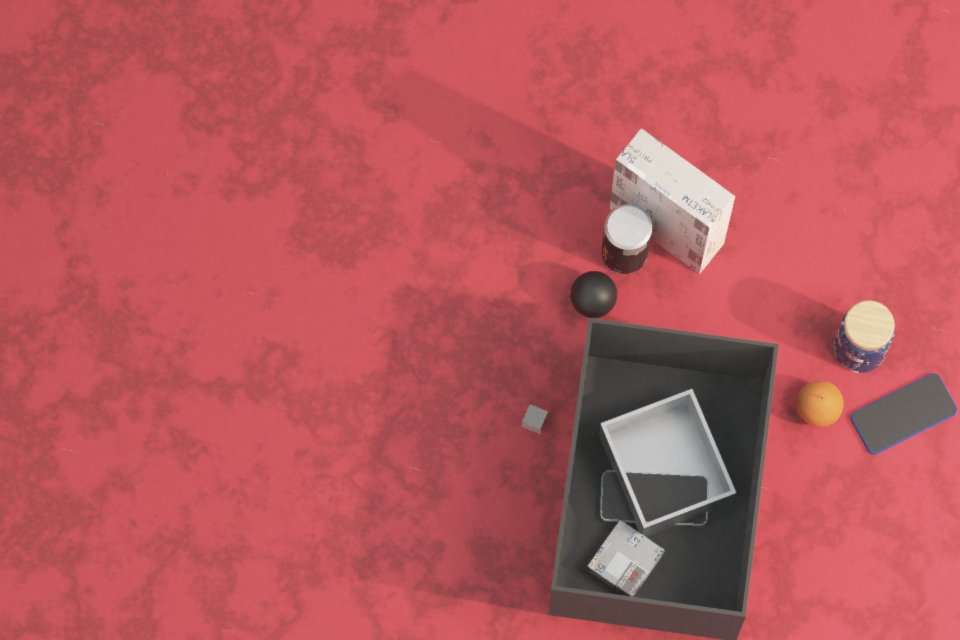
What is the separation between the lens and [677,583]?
4570 mm

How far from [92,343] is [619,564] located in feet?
2.643

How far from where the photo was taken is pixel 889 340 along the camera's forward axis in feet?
14.969

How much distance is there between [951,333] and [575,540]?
2.005ft

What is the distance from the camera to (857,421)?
4631mm

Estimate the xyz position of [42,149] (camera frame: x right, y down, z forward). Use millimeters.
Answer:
(-627, -244, 4753)

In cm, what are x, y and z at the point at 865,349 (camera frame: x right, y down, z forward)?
(52.9, 4.0, 455.2)

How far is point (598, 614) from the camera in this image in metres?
4.507

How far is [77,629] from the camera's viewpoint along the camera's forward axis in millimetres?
4553

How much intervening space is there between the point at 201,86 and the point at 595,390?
724mm

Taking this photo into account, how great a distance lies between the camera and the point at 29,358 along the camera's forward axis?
466.4 cm

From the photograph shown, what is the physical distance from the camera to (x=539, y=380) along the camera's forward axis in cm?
465.6

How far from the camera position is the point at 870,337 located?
4546mm

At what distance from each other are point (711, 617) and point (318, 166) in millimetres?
881
